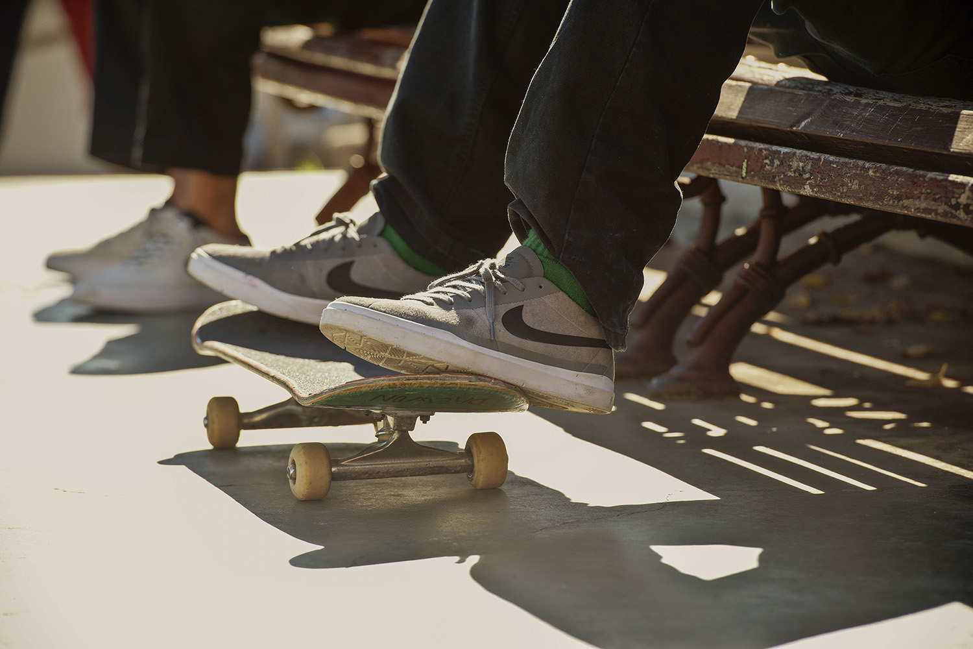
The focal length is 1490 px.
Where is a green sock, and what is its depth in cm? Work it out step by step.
Pixel: (558, 272)
Edge pixels: (527, 235), (593, 315)
Apparent size = sqrt((593 - 527)^2 + (315 - 235)^2) = 104 px
Real size: about 9.8 cm
Depth = focal length * real size / apparent size = 1490 * 9.8 / 104 = 140.4 cm
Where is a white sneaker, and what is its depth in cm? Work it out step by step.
Pixel: (488, 333)
Edge pixels: (324, 311), (613, 354)
Apparent size = sqrt((613 - 324)^2 + (354 - 311)^2) = 292 px
Real size: about 27.1 cm
Depth = focal length * real size / apparent size = 1490 * 27.1 / 292 = 138.3 cm
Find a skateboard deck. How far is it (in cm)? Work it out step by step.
Pixel: (338, 368)
Edge pixels: (192, 330), (525, 409)
Apparent size = sqrt((525 - 192)^2 + (409 - 330)^2) = 342 px
Real size: about 32.9 cm
Depth = focal length * real size / apparent size = 1490 * 32.9 / 342 = 143.3 cm
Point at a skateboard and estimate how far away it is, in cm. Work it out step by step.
Pixel: (348, 403)
Edge pixels: (192, 344), (505, 452)
Apparent size = sqrt((505 - 192)^2 + (452 - 344)^2) = 331 px
Real size: about 31.6 cm
Depth = focal length * real size / apparent size = 1490 * 31.6 / 331 = 142.2 cm
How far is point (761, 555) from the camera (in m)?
1.28
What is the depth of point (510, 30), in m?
1.58
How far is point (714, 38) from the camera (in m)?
1.33
